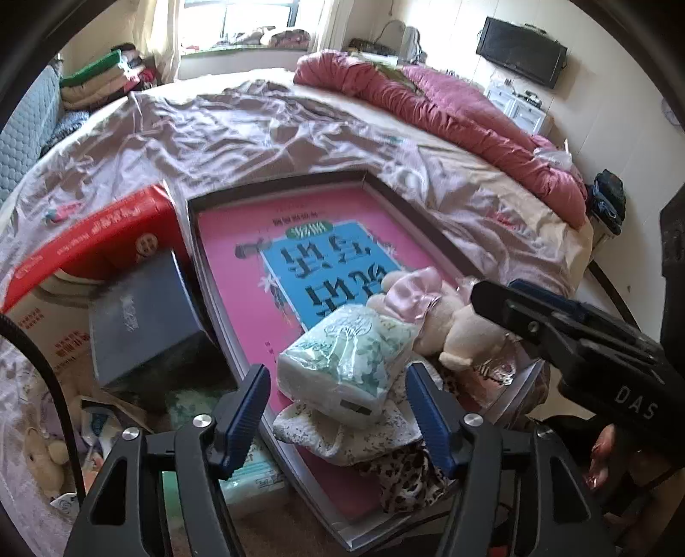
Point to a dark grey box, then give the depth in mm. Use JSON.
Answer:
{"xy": [141, 317], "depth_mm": 116}

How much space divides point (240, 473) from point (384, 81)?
110.5 centimetres

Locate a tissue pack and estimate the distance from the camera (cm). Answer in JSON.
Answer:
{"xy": [346, 355], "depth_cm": 12.0}

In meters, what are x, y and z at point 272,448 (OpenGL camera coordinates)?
(-0.035, -0.077, -0.117)

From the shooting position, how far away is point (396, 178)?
1.148ft

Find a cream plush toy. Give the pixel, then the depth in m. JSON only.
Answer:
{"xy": [453, 330], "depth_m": 0.153}

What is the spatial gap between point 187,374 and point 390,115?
93.1 cm

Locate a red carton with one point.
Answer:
(99, 239)

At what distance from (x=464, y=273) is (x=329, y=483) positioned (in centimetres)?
22.2

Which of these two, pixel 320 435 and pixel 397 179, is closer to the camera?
pixel 320 435

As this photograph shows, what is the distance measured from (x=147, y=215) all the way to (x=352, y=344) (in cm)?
15.5

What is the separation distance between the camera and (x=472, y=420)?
7.2 centimetres

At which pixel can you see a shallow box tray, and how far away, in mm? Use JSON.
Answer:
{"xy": [299, 184], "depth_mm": 280}

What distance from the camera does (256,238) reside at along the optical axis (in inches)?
9.24

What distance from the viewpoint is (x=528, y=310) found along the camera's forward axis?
93 millimetres

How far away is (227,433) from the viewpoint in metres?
0.069

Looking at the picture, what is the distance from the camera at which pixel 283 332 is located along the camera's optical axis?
18.6 centimetres

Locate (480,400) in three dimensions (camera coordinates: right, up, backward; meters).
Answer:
(0.101, -0.072, -0.159)

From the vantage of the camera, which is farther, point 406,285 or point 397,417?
point 406,285

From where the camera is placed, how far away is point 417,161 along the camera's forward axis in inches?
15.74

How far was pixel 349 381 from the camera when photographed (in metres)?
0.110

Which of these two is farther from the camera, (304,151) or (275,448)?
(304,151)
